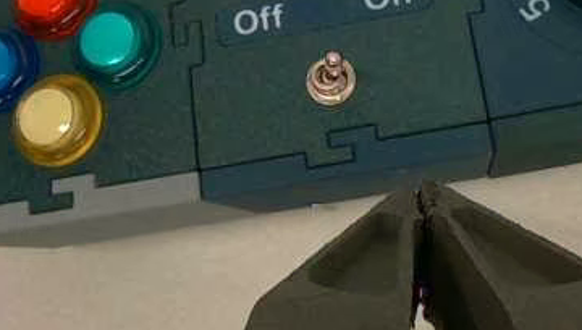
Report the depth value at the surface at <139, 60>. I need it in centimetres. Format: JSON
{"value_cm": 25.0}
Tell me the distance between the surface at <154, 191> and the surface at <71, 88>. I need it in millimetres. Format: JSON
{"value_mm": 48}
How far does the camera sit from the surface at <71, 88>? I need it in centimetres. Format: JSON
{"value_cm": 25.4}
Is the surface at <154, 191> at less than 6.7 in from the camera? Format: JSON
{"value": false}
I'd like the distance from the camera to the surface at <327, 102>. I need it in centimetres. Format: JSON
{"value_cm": 23.6}
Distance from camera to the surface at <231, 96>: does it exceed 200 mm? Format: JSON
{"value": true}
